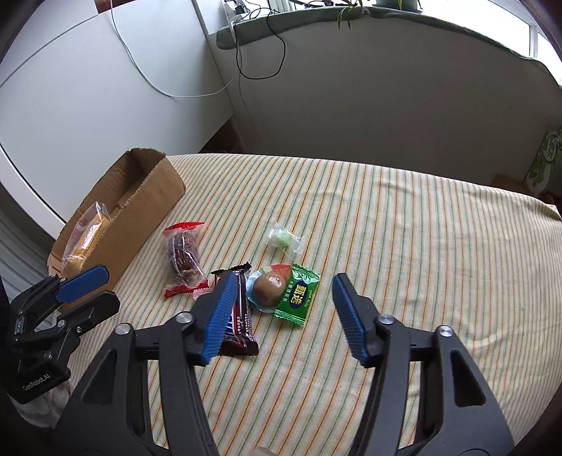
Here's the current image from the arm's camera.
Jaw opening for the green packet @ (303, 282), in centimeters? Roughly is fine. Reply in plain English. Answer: The green packet @ (303, 282) has a width of 2 centimeters.
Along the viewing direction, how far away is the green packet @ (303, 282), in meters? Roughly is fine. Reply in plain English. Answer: The z-distance from the camera to the green packet @ (303, 282) is 0.17 meters.
